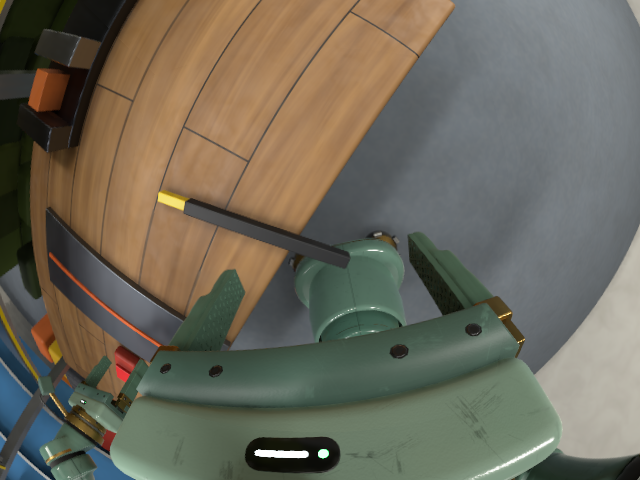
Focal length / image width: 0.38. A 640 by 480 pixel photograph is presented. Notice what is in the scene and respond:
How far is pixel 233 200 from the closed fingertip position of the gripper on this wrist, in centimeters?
18.5

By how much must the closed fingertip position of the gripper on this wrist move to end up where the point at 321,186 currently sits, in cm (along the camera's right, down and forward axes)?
(0.1, -7.9, 13.0)

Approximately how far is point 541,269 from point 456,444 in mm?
2076

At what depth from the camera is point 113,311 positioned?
35.0cm

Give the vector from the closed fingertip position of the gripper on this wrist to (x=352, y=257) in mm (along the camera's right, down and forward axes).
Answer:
(121, 50, 763)

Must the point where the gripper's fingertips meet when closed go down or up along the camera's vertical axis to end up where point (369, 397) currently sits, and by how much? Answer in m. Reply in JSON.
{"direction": "down", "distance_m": 0.018}

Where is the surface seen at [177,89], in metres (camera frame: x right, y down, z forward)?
(-0.176, -0.186, 0.226)

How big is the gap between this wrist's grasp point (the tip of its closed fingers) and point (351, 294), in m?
0.613

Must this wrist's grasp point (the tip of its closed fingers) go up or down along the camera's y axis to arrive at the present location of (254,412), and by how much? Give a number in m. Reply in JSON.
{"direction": "down", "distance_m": 0.023}

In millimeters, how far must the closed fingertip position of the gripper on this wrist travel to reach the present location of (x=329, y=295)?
649

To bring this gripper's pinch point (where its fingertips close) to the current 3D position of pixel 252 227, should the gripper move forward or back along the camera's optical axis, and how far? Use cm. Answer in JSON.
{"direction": "forward", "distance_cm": 13.1}

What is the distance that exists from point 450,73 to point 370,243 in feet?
2.954

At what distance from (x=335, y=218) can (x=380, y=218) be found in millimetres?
216

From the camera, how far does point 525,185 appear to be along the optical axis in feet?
3.452

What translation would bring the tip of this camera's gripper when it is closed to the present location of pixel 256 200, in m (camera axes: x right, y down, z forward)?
(-0.078, -0.064, 0.136)

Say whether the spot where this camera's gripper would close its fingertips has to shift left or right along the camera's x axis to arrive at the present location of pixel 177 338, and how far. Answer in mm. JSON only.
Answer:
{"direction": "left", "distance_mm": 67}

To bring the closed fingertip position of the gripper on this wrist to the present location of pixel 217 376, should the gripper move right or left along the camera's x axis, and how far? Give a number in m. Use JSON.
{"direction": "left", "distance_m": 0.030}

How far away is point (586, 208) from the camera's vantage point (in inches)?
42.90

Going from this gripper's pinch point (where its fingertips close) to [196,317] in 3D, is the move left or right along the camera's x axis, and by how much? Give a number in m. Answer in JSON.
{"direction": "left", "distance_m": 0.062}

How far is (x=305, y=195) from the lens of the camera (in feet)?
0.939
